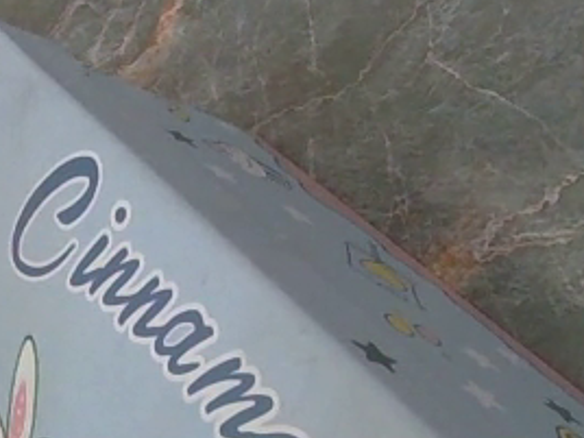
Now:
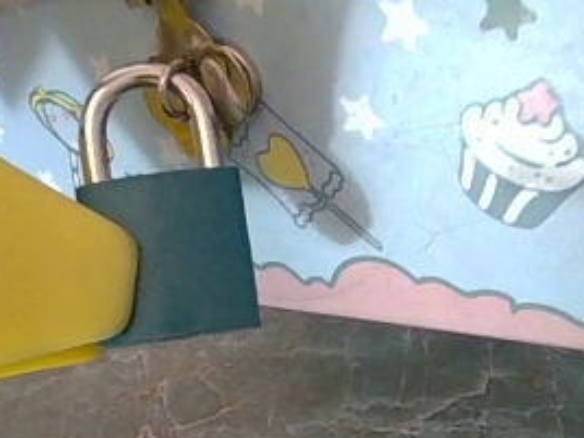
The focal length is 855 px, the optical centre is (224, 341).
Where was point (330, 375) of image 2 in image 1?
out of view
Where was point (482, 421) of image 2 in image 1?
out of view
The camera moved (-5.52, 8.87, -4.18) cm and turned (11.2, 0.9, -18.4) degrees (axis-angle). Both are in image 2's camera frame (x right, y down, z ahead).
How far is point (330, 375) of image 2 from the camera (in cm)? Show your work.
Same point in image 1: out of view, so can't triangulate
Depth by eye ~ 22.4 cm
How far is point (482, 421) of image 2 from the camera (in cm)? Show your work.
Same point in image 1: out of view, so can't triangulate
Depth by eye ~ 19.3 cm
